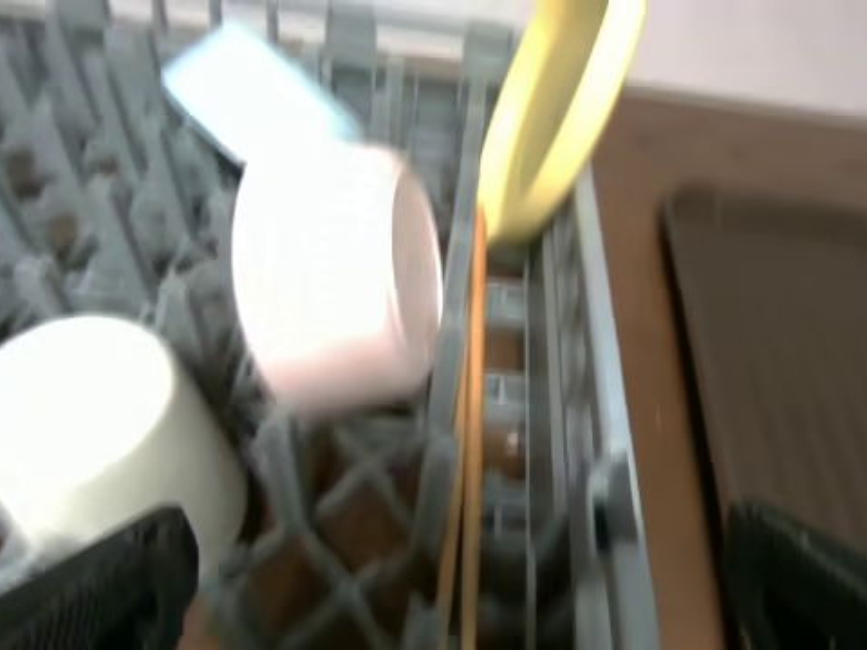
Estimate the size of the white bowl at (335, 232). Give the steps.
Actual size ~ 9.8 cm
Opposite edges: (318, 143), (356, 406)
Size in the image = sqrt((356 - 318)**2 + (406 - 143)**2) = 266 px
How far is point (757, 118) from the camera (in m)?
0.568
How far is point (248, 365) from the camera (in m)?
0.296
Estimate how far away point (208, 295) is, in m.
0.316
